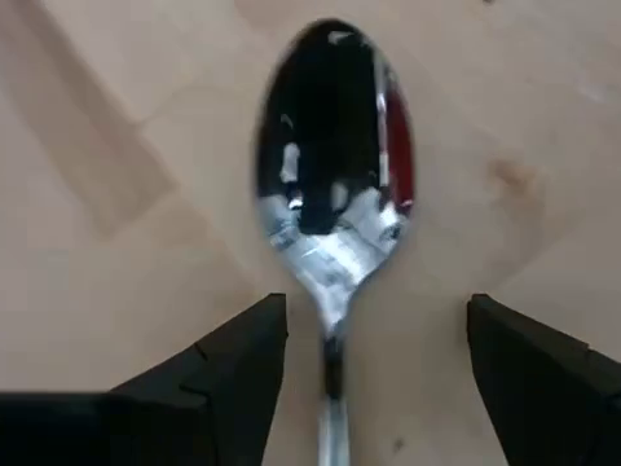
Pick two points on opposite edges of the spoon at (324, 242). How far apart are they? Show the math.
Real span ≈ 3.3 cm
Opposite edges: (269, 242), (397, 242)
Span in pixels = 397 - 269 = 128 px
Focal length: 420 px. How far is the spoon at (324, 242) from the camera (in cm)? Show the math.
Depth = focal length · real span / span in pixels = 420 · 3.3 / 128 = 10.8 cm
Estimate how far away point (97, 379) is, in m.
0.12
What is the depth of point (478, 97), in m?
0.11
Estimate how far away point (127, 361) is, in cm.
11.7
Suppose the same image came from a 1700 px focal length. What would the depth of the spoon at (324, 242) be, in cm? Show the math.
Depth = focal length · real span / span in pixels = 1700 · 3.3 / 128 = 43.8 cm
